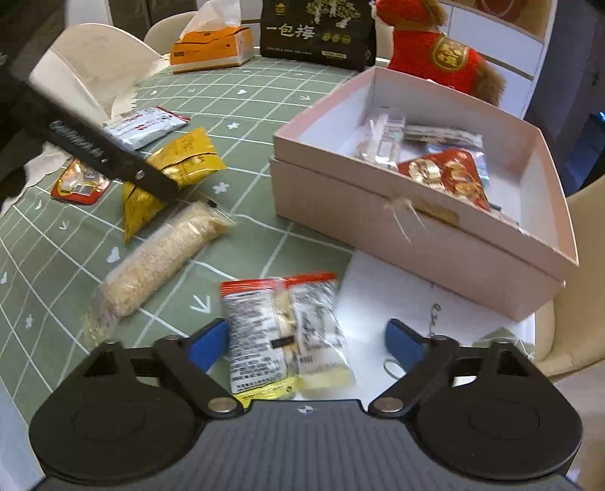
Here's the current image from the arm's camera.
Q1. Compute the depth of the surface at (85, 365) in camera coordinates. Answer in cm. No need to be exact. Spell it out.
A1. six centimetres

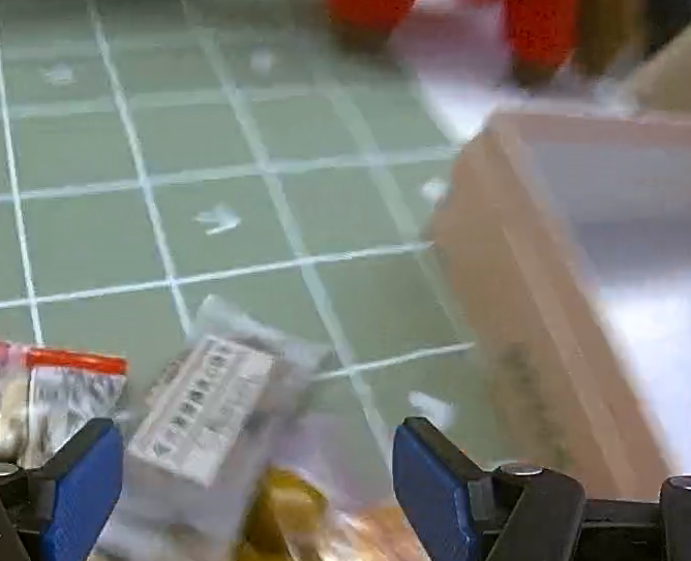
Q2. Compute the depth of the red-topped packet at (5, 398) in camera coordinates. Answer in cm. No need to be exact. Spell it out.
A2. twenty-one centimetres

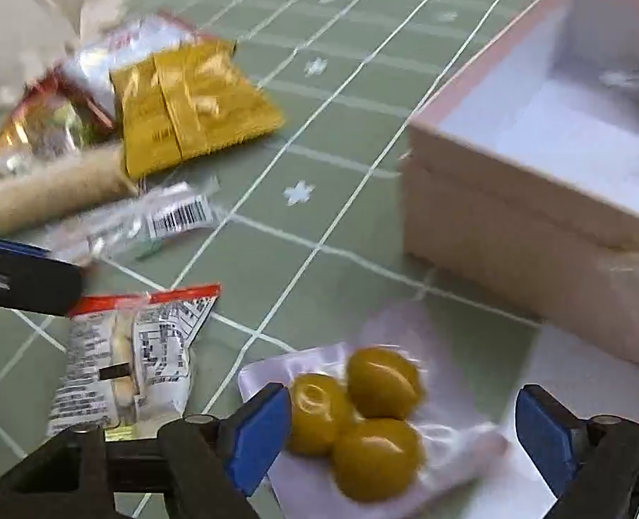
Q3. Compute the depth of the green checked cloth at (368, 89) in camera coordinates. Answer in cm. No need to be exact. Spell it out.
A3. thirty centimetres

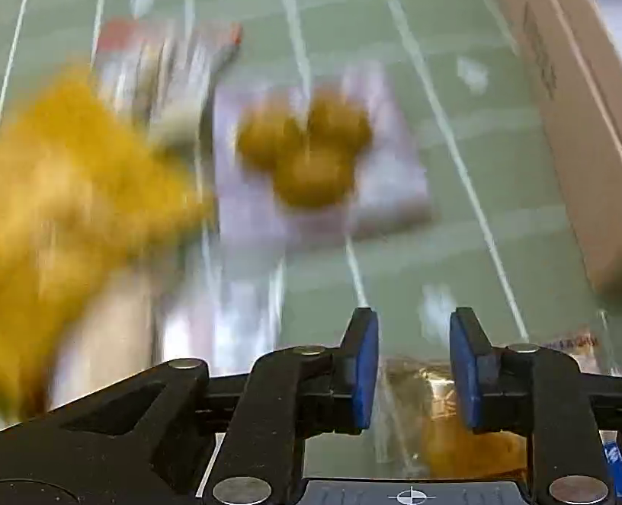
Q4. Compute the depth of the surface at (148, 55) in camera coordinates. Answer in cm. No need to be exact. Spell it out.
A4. twenty-three centimetres

